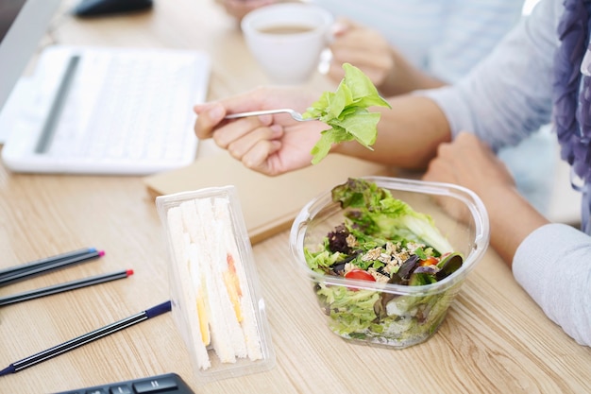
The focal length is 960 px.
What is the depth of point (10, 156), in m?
1.05
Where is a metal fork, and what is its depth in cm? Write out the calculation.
Location: (270, 111)
Opposite edges: (226, 115), (317, 118)
Size in the image = sqrt((317 - 226)**2 + (118 - 115)**2) = 91 px
Physical size ~ 8.5 cm
Distance from the camera = focal length * physical size / size in the image = 960 * 8.5 / 91 = 89.7 cm
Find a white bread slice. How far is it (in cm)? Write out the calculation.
Location: (188, 286)
Opposite edges: (175, 207), (201, 368)
Size in the image = sqrt((201 - 175)**2 + (368 - 207)**2) = 163 px
Physical size ~ 13.7 cm
Distance from the camera = focal length * physical size / size in the image = 960 * 13.7 / 163 = 80.7 cm
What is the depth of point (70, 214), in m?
1.00
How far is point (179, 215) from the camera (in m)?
0.84
